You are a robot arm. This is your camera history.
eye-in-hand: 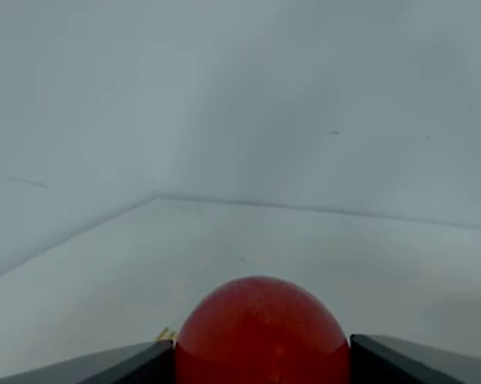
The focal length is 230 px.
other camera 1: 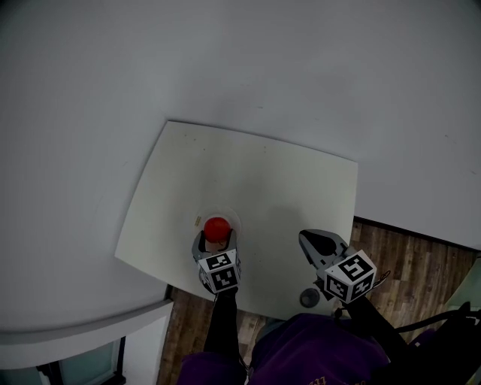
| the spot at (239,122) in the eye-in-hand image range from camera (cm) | 47.0 |
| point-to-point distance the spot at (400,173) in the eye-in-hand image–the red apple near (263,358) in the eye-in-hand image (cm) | 45.0 |
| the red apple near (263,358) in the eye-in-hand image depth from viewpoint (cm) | 5.4 |
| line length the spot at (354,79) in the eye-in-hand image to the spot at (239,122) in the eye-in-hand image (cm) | 23.0 |
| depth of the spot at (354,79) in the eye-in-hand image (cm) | 37.8 |
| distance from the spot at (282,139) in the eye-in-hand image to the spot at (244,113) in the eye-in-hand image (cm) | 9.3 |
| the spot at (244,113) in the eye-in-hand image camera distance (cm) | 46.2 |
